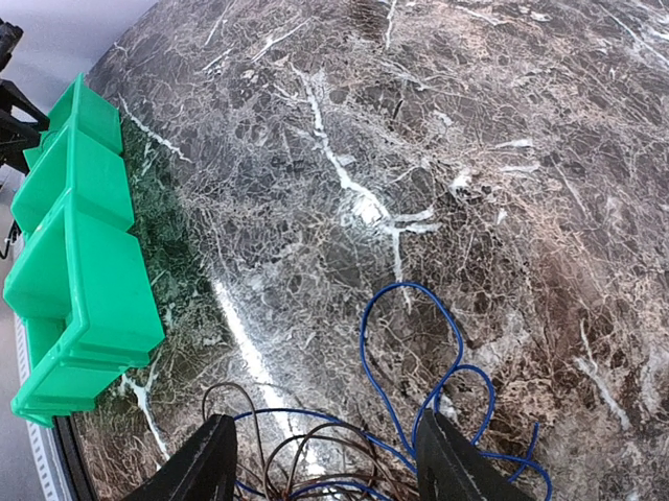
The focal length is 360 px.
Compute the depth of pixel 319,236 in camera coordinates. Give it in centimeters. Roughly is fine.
21 centimeters
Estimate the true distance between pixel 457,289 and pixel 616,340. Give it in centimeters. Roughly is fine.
9 centimeters
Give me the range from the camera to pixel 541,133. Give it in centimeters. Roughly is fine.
18 centimeters
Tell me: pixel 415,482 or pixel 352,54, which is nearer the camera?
Pixel 415,482
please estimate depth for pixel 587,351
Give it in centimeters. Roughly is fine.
13 centimeters
